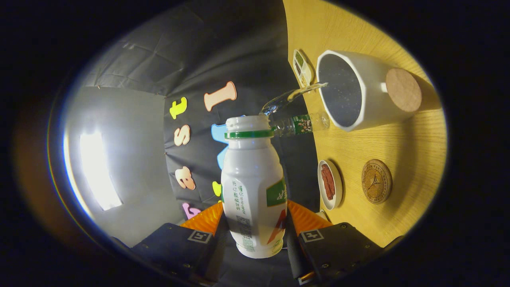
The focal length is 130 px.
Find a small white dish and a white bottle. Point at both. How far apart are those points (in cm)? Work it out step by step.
Small white dish: at (330, 184), depth ≈ 35.4 cm
White bottle: at (253, 187), depth ≈ 8.2 cm
Offset in the image plane ≈ 24.7 cm
Depth offset = 35.4 - 8.2 = 27.2 cm
Distance = sqrt(offset in the image plane^2 + depth offset^2) = sqrt(24.7^2 + 27.2^2) = 36.7 cm
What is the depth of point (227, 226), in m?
0.10
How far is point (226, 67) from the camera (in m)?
0.73
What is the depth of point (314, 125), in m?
0.37
